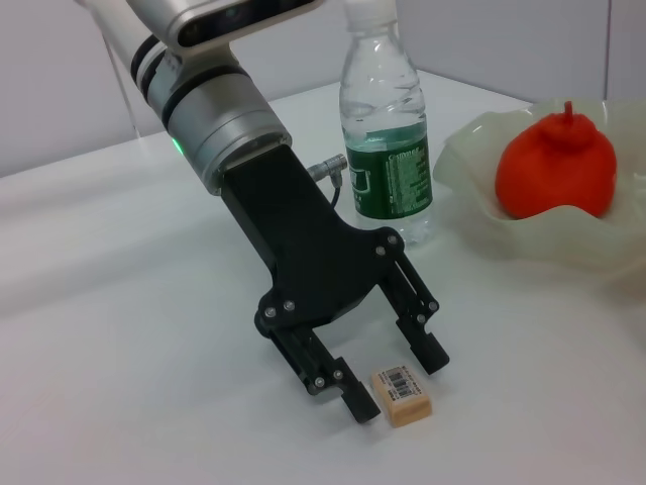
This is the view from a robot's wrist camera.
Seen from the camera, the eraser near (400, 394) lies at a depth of 311 mm.
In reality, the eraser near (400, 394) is 22 mm wide.
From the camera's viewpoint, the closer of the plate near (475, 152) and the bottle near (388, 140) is the bottle.
